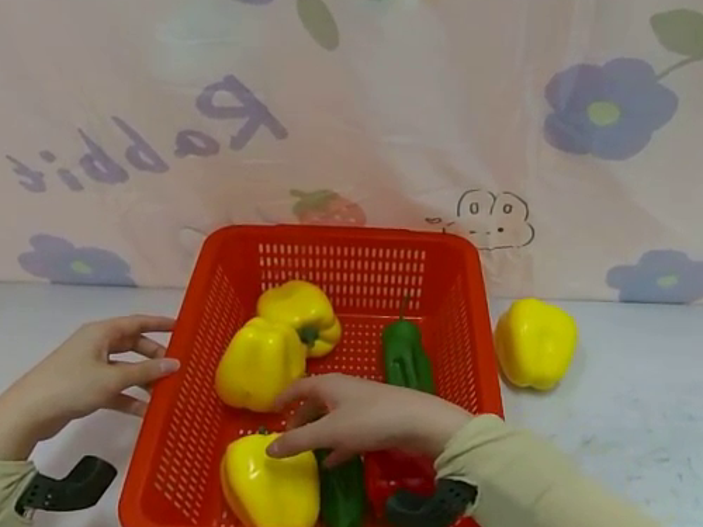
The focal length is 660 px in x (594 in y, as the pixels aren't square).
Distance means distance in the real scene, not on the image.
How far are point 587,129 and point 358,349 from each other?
32.3 centimetres

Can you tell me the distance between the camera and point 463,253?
62.6 centimetres

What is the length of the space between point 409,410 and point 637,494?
0.879ft

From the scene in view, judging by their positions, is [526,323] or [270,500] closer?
[270,500]

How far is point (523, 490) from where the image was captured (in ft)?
1.24

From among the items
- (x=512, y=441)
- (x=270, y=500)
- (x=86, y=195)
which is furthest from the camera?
(x=86, y=195)

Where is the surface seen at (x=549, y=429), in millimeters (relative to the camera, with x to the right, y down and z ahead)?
(184, 170, 598)

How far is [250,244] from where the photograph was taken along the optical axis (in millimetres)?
654

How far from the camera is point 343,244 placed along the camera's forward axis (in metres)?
0.66

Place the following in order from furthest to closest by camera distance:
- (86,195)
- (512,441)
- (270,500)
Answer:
1. (86,195)
2. (270,500)
3. (512,441)

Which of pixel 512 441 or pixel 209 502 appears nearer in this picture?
pixel 512 441

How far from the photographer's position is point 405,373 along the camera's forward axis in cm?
60.6

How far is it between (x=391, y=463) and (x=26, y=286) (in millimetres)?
471

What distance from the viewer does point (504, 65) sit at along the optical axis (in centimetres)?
48.8

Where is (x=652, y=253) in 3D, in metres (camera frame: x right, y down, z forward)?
(0.304, -0.011, 0.654)

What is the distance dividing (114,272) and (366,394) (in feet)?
1.27

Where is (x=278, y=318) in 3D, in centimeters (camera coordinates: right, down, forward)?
(-6.8, 5.7, 61.2)

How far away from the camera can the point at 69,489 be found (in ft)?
1.41

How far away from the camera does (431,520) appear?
1.326ft

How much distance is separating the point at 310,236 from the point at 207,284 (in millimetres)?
119

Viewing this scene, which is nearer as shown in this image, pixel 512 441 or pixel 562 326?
pixel 512 441

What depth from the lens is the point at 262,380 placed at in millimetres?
555

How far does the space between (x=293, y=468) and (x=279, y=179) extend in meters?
0.28
